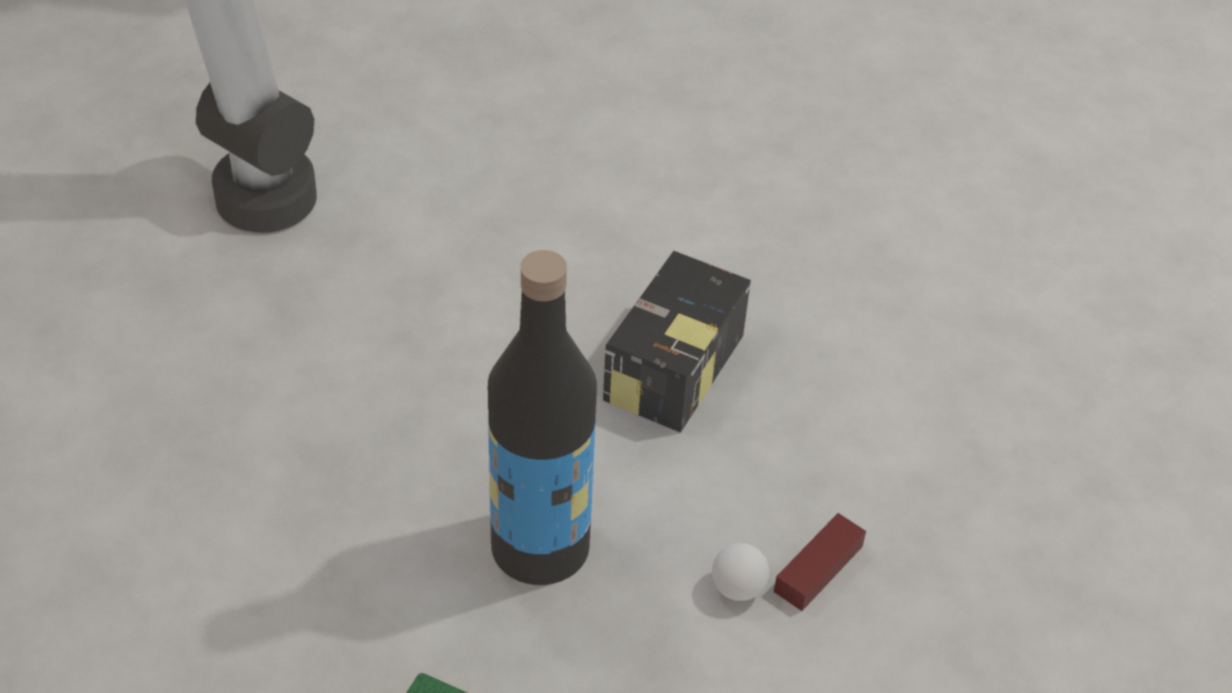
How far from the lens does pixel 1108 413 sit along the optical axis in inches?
58.16

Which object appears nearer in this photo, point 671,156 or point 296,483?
point 296,483

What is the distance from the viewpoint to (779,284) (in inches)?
61.63

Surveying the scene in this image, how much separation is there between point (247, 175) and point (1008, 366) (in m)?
0.678

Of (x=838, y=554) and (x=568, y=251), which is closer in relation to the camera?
(x=838, y=554)

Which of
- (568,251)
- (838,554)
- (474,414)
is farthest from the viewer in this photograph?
(568,251)

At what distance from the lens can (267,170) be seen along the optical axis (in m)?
1.528

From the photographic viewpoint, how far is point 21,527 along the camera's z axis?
1.357m

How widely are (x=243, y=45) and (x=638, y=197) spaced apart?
391 mm

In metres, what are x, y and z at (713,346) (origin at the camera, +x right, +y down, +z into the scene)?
(0.079, 0.000, 1.437)

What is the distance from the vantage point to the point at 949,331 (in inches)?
60.40

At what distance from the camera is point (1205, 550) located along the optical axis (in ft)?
4.543

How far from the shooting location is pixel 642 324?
143.1 centimetres

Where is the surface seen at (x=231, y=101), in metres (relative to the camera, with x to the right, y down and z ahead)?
(-0.322, -0.205, 1.488)

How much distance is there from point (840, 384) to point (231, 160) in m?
0.564

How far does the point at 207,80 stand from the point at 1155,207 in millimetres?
910

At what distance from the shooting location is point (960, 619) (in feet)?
4.371
